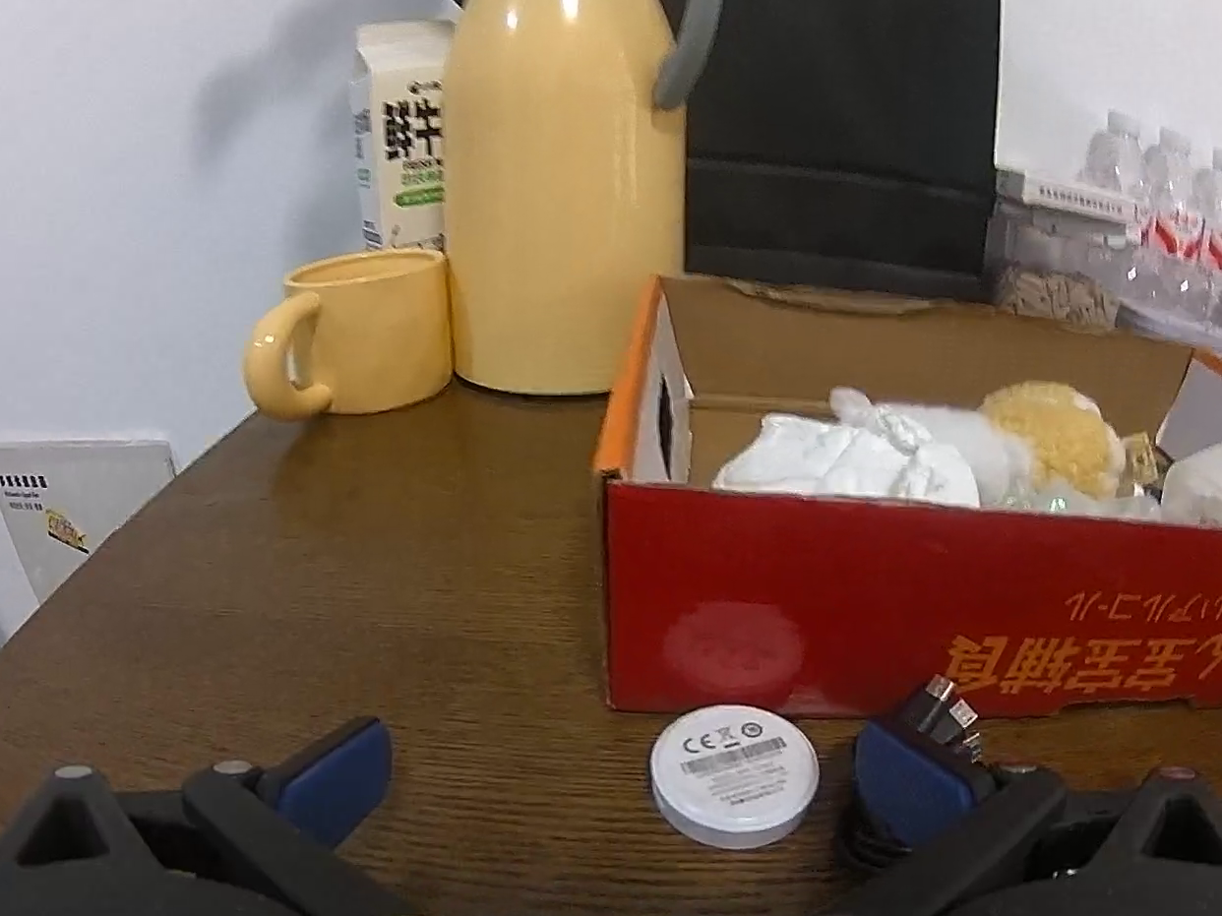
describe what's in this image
A gripper is open over a dark wooden table with a round white device, a black cable, an open red box of assorted items, and a yellow mug and jug near the wall.
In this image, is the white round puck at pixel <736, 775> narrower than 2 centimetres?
no
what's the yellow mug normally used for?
drinking beverages
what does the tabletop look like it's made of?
dark brown wood
